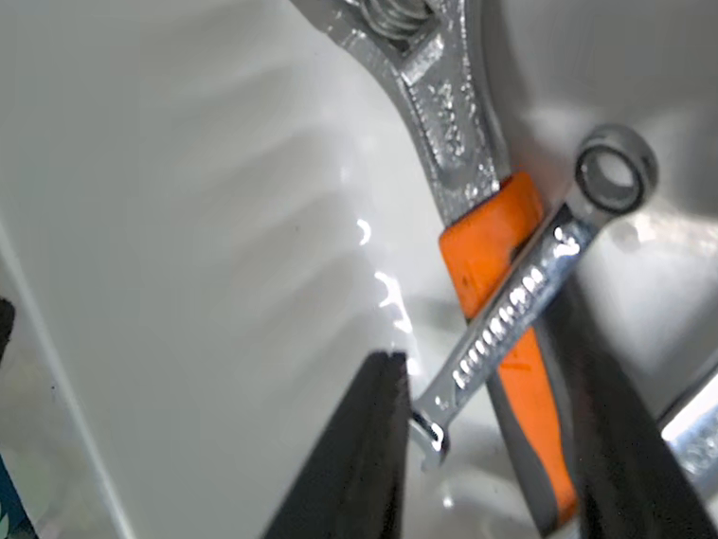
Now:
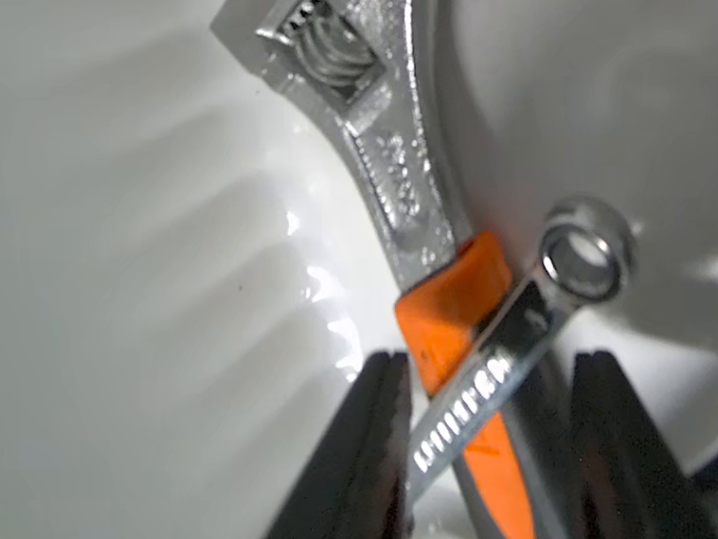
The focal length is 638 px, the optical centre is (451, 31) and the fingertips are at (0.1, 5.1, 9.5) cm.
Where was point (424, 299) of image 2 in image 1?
[466, 231]
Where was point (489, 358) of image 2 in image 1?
[524, 277]
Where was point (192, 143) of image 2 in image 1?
[254, 100]
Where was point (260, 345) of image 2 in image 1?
[311, 283]
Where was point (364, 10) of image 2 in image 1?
out of view
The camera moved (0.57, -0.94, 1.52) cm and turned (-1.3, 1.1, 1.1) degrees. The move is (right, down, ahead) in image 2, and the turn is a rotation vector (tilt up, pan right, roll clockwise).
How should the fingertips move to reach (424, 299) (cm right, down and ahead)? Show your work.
Match in image 1: (466, 231)
Lens distortion: small
Corrected for the turn = (466, 231) rotated by (1.3, -1.1, -1.1) degrees = (457, 215)
Parallax in y = 215 − 299 = -84 px
Pixels from centre = 215 − 31 = 184 px
Depth = (focal length × move down − pixels from centre × move ahead) / parallax = (638 × (-0.94) − 184 × 1.52) / (-84) = (-599.72 − 279.68) / (-84) = -879.4 / (-84) = 10.5 cm
Right of the camera ≈ -0.4 cm
Down from the camera ≈ 4.1 cm
From the fingertips = (right, down, depth) − fingertips = (-0.4, 4.1, 10.5) − (0.1, 5.1, 9.5) = (-0.5, -1.0, 1.0) cm
Would the fingertips close on that exact spot? maybe
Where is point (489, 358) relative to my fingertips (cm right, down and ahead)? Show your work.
Match in image 1: (524, 277)
Lens distortion: small
Corrected for the turn = (524, 277) rotated by (1.3, -1.1, -1.1) degrees = (516, 259)
Parallax in y = 259 − 358 = -99 px
Pixels from centre = 259 − 31 = 228 px
Depth = (focal length × move down − pixels from centre × move ahead) / parallax = (638 × (-0.94) − 228 × 1.52) / (-99) = (-599.72 − 346.56) / (-99) = -946.28 / (-99) = 9.6 cm
Right of the camera ≈ 0.6 cm
Down from the camera ≈ 4.6 cm
From the fingertips = (right, down, depth) − fingertips = (0.6, 4.6, 9.6) − (0.1, 5.1, 9.5) = (0.5, -0.5, 0.1) cm
Would the fingertips close on that exact spot? yes
